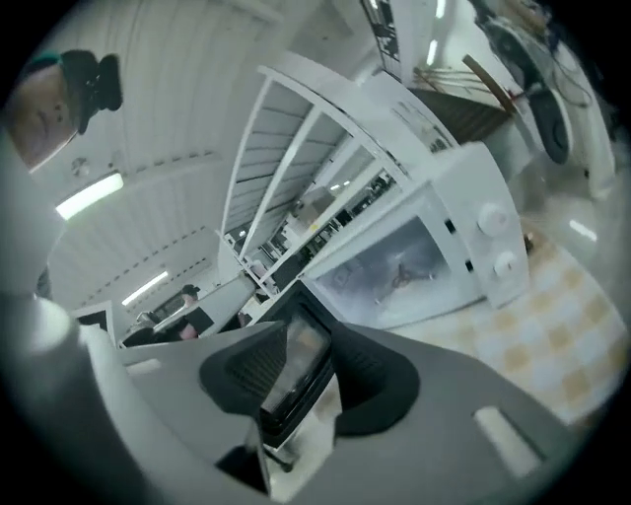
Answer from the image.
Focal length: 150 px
The camera is separated from point (x=191, y=177) by 5.7 feet.
Point (x=305, y=111) sits 3.4 feet from the camera.
Point (x=185, y=180) lies at roughly 5.5 feet from the camera.
